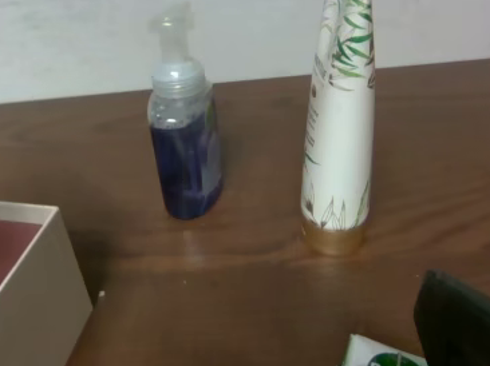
- Rotate the picture 90 degrees clockwise. Does the bottle at <182, 112> end up below or above the small green-and-white Dettol packet at <379, 365>?
= above
- If this photo were mirrored horizontally, would the small green-and-white Dettol packet at <379, 365> appear to the left or right of the bottle at <182, 112>?
= left
- If a fog effect that thickens with distance were added to this image, which of the bottle at <182, 112> or the small green-and-white Dettol packet at <379, 365> would look more washed out?
= the bottle
